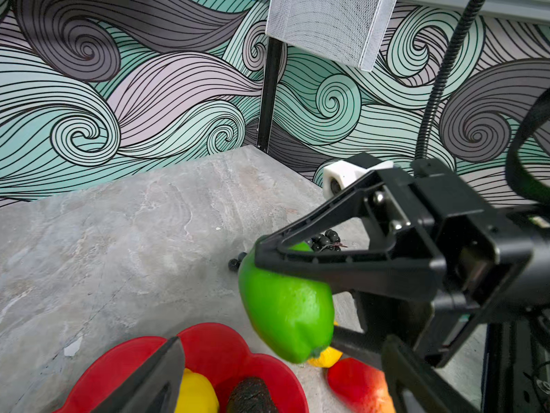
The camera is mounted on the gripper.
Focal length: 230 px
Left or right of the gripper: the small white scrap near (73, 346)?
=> I'd say left.
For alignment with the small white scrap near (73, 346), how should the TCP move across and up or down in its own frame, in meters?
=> It's 0.242 meters left and 0.163 meters down.
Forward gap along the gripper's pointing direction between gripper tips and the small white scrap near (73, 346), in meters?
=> 0.118 meters forward.
